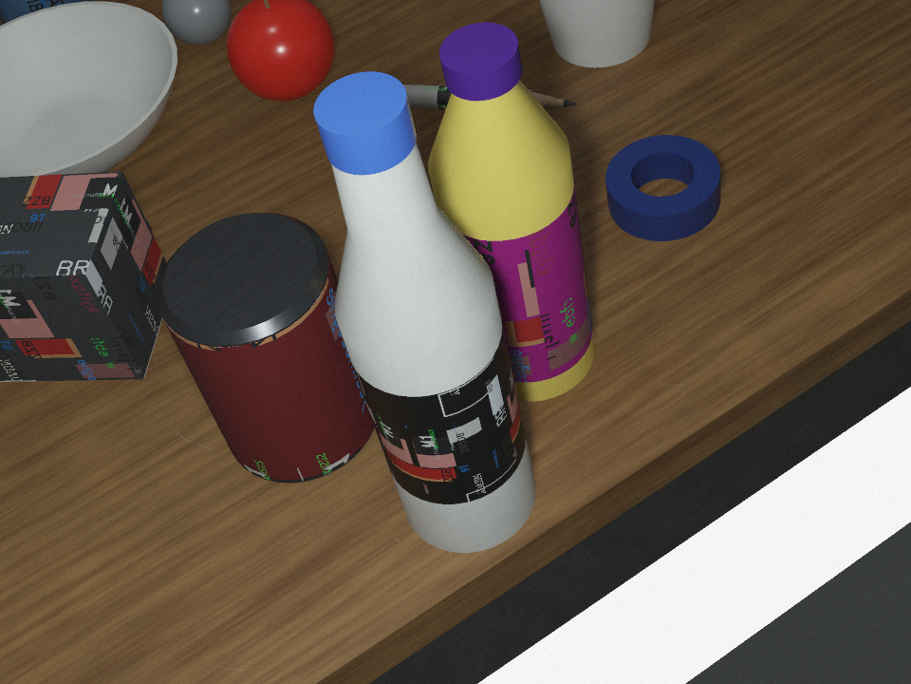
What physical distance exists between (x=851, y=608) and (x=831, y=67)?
55.6 centimetres

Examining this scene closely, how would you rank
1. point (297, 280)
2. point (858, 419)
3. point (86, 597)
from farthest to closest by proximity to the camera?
point (858, 419) > point (86, 597) > point (297, 280)

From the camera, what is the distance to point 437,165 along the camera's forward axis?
532 millimetres

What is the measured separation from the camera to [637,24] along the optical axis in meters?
0.744

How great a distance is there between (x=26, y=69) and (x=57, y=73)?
0.061 ft

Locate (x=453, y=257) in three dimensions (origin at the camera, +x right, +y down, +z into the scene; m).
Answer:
(-0.001, -0.029, 0.463)

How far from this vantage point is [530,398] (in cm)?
62.1

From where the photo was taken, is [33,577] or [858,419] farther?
[858,419]

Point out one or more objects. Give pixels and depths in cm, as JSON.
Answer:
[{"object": "can", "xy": [267, 344], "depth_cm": 53.5}, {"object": "bowl", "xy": [81, 86], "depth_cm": 82.1}]

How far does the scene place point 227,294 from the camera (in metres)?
0.545

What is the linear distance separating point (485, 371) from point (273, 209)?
276mm

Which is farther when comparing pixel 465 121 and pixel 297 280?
pixel 297 280

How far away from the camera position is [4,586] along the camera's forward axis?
605mm

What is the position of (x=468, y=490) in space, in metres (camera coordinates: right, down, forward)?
(0.005, 0.060, 0.540)

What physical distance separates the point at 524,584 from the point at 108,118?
0.906 metres

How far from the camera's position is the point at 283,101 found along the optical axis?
2.563 ft

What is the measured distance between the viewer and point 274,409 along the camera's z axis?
0.566 m

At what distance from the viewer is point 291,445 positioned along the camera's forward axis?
58.7cm
